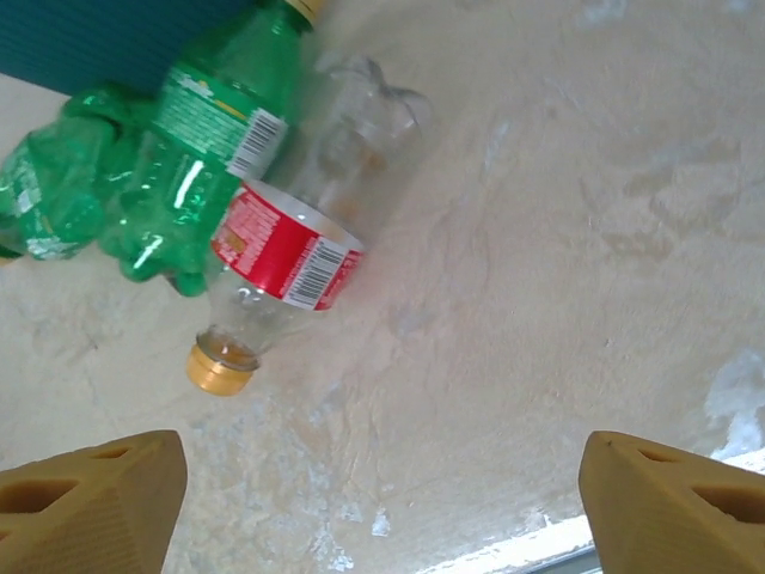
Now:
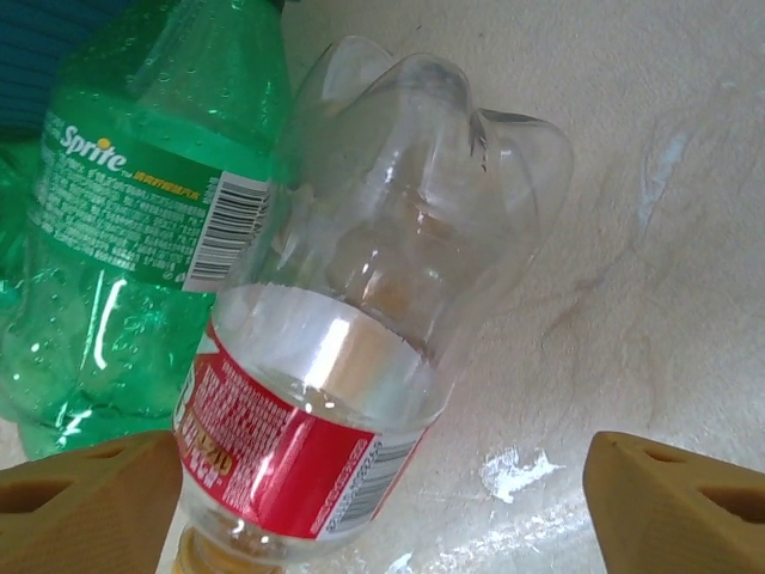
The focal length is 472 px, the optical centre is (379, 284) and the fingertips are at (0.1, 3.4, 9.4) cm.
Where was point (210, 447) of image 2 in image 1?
[234, 240]
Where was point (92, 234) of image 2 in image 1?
[187, 130]
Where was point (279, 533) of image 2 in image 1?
[260, 288]
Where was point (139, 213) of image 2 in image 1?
[213, 122]
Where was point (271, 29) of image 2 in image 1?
[294, 42]
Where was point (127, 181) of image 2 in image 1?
[211, 104]
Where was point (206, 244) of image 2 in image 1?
[244, 147]
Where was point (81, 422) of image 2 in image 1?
[156, 248]
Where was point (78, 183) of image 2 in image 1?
[185, 103]
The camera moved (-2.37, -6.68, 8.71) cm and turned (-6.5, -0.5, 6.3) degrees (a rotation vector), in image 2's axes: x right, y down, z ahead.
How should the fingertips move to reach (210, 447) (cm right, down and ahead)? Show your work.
Same point in image 1: (234, 240)
Lens distortion: small
Without the rotation = (234, 240) rotated by (6.5, 0.5, -6.3) degrees = (229, 202)
Parallax in y = 202 − 447 = -245 px
Pixels from centre = 202 − 284 = -82 px
Depth = (focal length × move down − pixels from centre × move ahead) / parallax = (472 × (-6.68) − (-82) × 8.71) / (-245) = (-3152.96 − (-714.22)) / (-245) = -2438.74 / (-245) = 10.0 cm
Right of the camera = (x − centre x) × depth / focal length = (210 − 379) × 10.0 / 472 = -3.6 cm
Down from the camera = (y − centre y) × depth / focal length = (447 − 284) × 10.0 / 472 = 3.5 cm
Offset = (right, down, depth) − fingertips = (-3.6, 3.5, 10.0) − (0.1, 3.4, 9.4) = (-3.7, 0.1, 0.6) cm
If I closed now, would that point be between the fingertips? maybe
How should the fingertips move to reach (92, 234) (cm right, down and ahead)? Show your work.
Same point in image 1: (187, 130)
Lens distortion: small
Without the rotation = (187, 130) rotated by (6.5, 0.5, -6.3) degrees = (164, 92)
Parallax in y = 92 − 234 = -142 px
Pixels from centre = 92 − 284 = -192 px
Depth = (focal length × move down − pixels from centre × move ahead) / parallax = (472 × (-6.68) − (-192) × 8.71) / (-142) = (-3152.96 − (-1672.32)) / (-142) = -1480.64 / (-142) = 10.4 cm
Right of the camera = (x − centre x) × depth / focal length = (92 − 379) × 10.4 / 472 = -6.3 cm
Down from the camera = (y − centre y) × depth / focal length = (234 − 284) × 10.4 / 472 = -1.1 cm
Offset = (right, down, depth) − fingertips = (-6.3, -1.1, 10.4) − (0.1, 3.4, 9.4) = (-6.4, -4.5, 1.0) cm
If I closed now, would that point be between the fingertips? no
